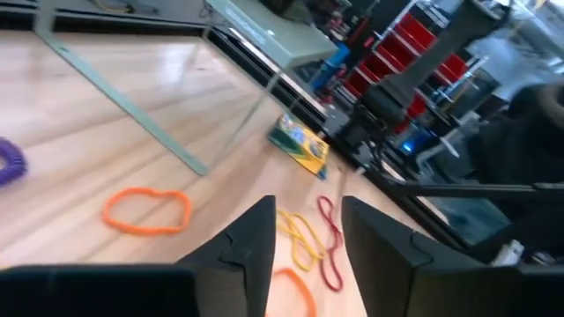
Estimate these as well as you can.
forward distance from the fingertips along the tool axis to the purple coil near <14, 170>:
74 mm
the purple coil near <14, 170> sideways distance from gripper:
left 186 mm
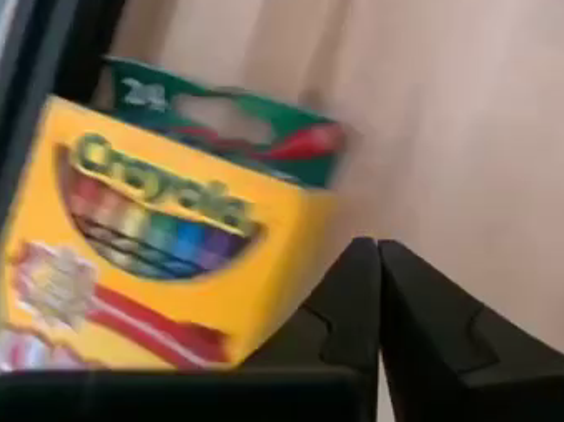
forward distance from the fingertips along the tool axis to the yellow-and-green crayon box near <155, 271>:
19 mm
the yellow-and-green crayon box near <155, 271> sideways distance from gripper:
left 53 mm
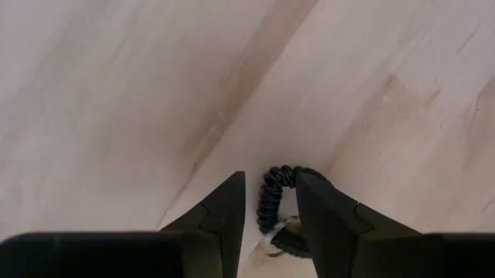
the black coil near <279, 177> sideways distance from gripper:
right 3 mm
